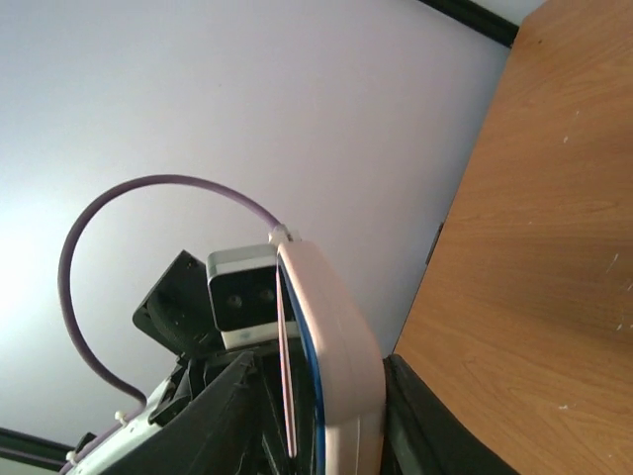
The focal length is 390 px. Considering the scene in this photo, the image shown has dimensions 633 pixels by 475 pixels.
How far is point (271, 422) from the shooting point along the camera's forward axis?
184mm

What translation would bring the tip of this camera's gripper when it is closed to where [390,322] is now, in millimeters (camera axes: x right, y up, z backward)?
(143, -135, -658)

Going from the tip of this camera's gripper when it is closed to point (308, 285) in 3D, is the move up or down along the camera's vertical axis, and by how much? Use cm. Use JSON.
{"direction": "up", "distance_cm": 2.0}

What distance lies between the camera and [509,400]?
388 mm

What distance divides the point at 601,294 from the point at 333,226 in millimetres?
456

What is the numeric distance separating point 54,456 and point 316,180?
67.3 cm

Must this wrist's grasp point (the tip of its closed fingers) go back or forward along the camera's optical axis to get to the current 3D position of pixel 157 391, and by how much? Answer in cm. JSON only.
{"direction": "forward", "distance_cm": 27.5}

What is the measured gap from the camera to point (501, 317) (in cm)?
44.7

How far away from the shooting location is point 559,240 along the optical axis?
1.338ft

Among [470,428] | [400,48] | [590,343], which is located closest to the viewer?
[590,343]

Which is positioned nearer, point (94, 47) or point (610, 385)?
point (610, 385)

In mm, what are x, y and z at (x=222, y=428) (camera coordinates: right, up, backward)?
(-15, -32, -63)

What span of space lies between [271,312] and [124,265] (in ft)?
1.802

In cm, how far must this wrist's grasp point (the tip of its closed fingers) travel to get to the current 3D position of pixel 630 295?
33.6

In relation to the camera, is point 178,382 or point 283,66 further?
point 283,66

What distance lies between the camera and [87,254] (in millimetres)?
666

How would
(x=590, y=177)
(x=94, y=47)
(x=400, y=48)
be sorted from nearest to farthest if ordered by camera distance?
(x=590, y=177)
(x=94, y=47)
(x=400, y=48)

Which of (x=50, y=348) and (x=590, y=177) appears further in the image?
(x=50, y=348)

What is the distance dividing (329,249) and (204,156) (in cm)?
28.4

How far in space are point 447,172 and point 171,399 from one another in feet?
2.066

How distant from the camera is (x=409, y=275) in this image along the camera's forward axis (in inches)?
29.73

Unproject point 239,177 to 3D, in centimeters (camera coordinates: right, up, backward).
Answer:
(-13.8, 10.5, -70.2)

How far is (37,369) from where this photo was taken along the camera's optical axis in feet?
2.177

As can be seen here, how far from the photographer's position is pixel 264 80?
702 millimetres

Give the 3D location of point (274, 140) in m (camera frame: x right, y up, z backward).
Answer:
(-0.076, 0.175, -0.709)

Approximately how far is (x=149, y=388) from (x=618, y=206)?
0.738 metres

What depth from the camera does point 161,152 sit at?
0.680 m
